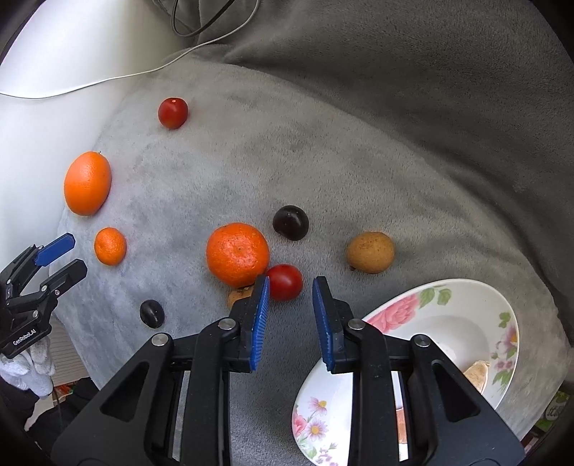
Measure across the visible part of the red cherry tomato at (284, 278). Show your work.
Actual size ≈ 2.3 cm
Endpoints: (282, 264), (288, 300)
Size in the image = √((288 - 282)² + (300 - 264)²) = 36 px
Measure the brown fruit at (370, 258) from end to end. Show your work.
Actual size ≈ 2.5 cm
Endpoints: (370, 231), (370, 274)
Size in the image = 274 - 231 = 43 px
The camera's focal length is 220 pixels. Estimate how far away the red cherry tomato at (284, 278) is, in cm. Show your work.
Distance = focal length · actual size / size in the image = 220 · 2.3 / 36 = 14.1 cm
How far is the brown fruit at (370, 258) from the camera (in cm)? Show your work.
Distance = focal length · actual size / size in the image = 220 · 2.5 / 43 = 12.8 cm
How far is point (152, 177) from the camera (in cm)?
18.2
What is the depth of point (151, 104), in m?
0.204
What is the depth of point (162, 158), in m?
0.183
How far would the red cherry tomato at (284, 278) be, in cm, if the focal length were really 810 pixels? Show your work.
Distance = focal length · actual size / size in the image = 810 · 2.3 / 36 = 51.7 cm
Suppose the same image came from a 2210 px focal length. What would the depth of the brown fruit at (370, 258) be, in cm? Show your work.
Distance = focal length · actual size / size in the image = 2210 · 2.5 / 43 = 128.5 cm
